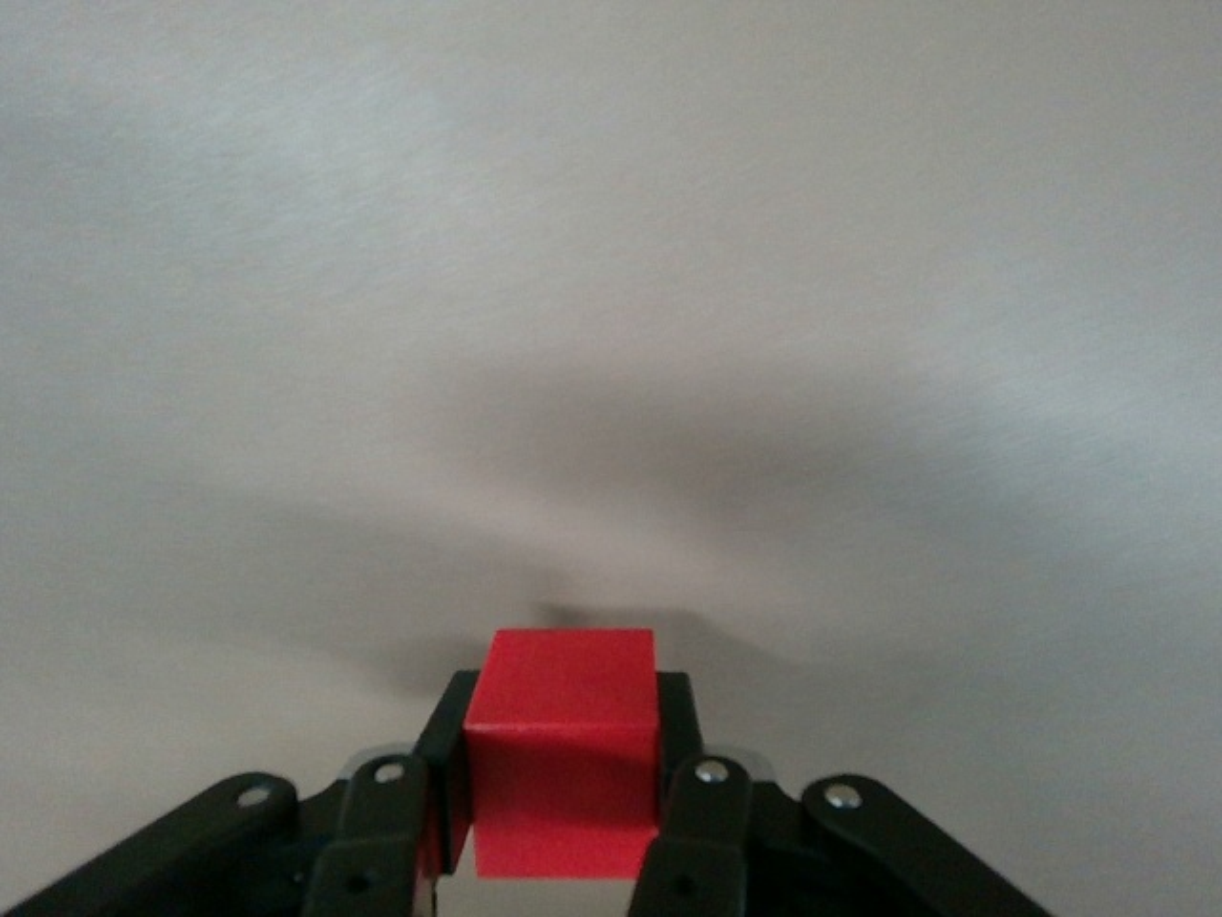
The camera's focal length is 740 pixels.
Determine the physical width of the red cube. In mm, please.
Answer:
33
Checking: how far is the red cube from my camera right now in mm?
Answer:
128
